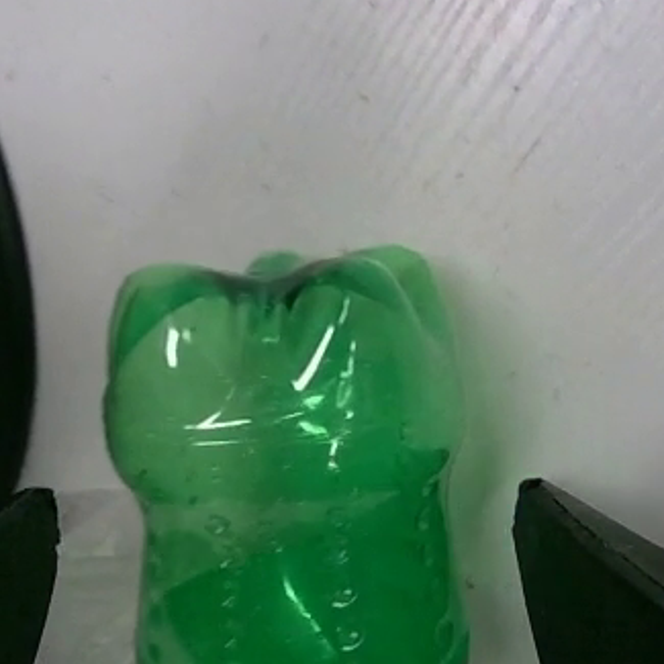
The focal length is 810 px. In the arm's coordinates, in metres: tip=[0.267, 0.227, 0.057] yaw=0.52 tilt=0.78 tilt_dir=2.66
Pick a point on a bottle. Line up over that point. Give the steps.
Bottle: pixel (280, 401)
Going straight down, the gripper lands at: (286, 500)
Error right in the image ≈ 0.009 m
Error up in the image ≈ 0.024 m
Image right, in the arm's axes = (cos(yaw), sin(yaw)) = (cos(0.52), sin(0.52)) = (0.868, 0.497)
Image up, in the arm's axes = (-sin(yaw), cos(yaw)) = (-0.497, 0.868)
Move = error right × image right + error up × image up = 0.009 × (0.868, 0.497) + 0.024 × (-0.497, 0.868) = (-0.004, 0.025) m
New position = tip + move = (0.267, 0.227) + (-0.004, 0.025) = (0.263, 0.252) m
Distance to move = √((-0.004)² + 0.025²) = 0.025 m
Lined up already (within 0.02 m)? 0.025 ≥ 0.02, so no
